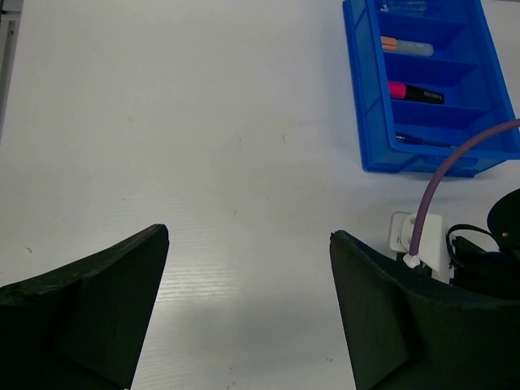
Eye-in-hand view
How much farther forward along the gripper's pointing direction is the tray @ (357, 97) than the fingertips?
35.8 cm
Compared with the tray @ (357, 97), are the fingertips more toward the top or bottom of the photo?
bottom
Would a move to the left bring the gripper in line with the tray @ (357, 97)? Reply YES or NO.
NO
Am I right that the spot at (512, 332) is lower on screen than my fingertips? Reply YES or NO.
YES
